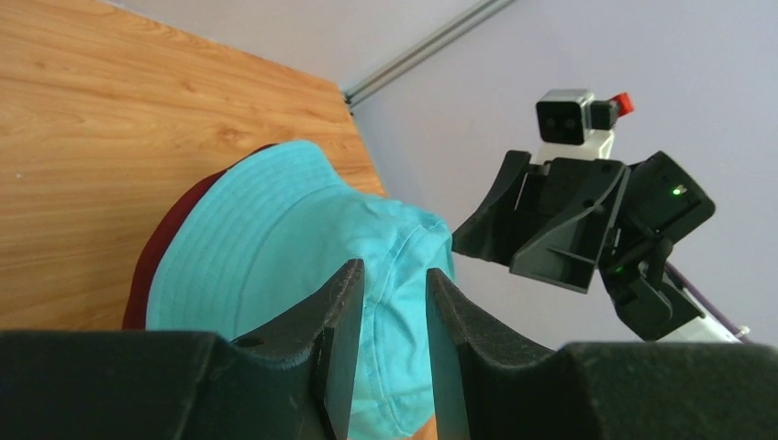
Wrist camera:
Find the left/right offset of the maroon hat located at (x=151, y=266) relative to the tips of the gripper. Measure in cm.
From here, 14.5 cm left.
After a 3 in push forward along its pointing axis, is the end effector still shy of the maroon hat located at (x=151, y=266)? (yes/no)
No
